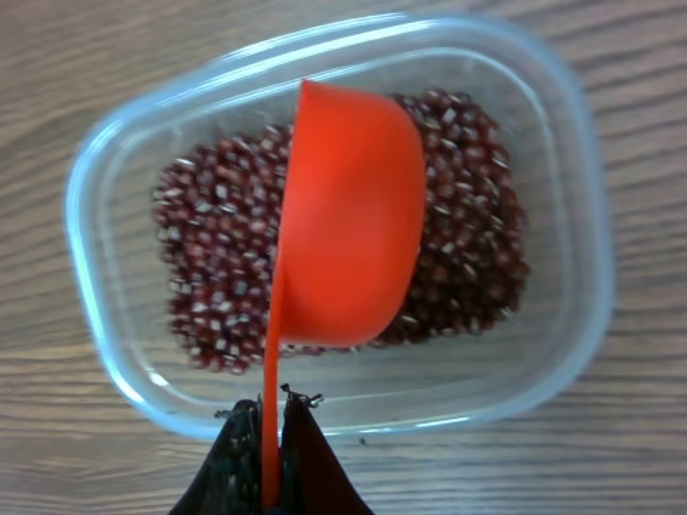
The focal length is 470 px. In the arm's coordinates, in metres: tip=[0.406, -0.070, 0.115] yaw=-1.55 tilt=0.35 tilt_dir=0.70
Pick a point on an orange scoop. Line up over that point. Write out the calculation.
Orange scoop: pixel (351, 215)
Where the gripper would land: (343, 293)
Offset right in the image ≈ 0.012 m
Offset up in the image ≈ 0.043 m
Image right, in the arm's axes = (cos(yaw), sin(yaw)) = (cos(-1.55), sin(-1.55)) = (0.021, -1.000)
Image up, in the arm's axes = (-sin(yaw), cos(yaw)) = (1.000, 0.021)
Move = offset right × image right + offset up × image up = 0.012 × (0.021, -1.000) + 0.043 × (1.000, 0.021) = (0.043, -0.011) m
New position = tip + move = (0.406, -0.070) + (0.043, -0.011) = (0.449, -0.081) m
Distance to move = √(0.043² + (-0.011)²) = 0.044 m
Lined up before moving (within 0.02 m)? 0.044 ≥ 0.02, so no
